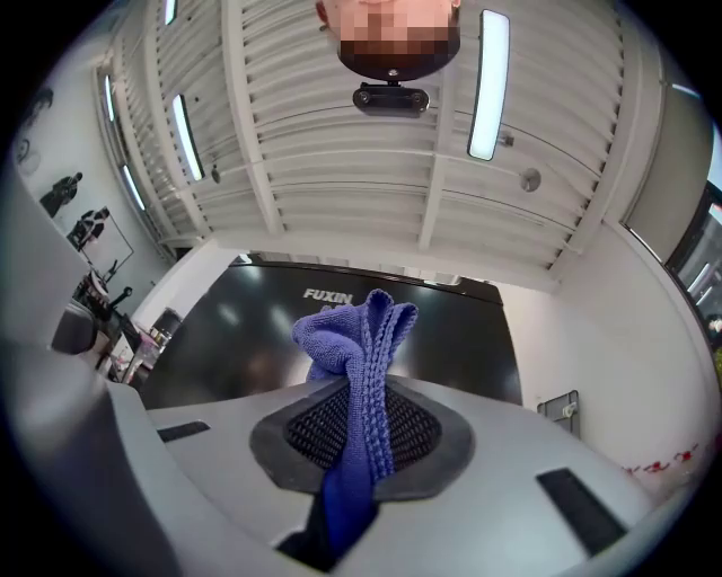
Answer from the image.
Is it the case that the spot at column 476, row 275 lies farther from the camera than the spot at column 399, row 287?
Yes.
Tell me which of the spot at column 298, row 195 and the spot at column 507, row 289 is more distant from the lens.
The spot at column 507, row 289.
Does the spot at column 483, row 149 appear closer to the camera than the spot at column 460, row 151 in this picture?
Yes.
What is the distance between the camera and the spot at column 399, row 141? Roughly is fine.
1.3 meters.
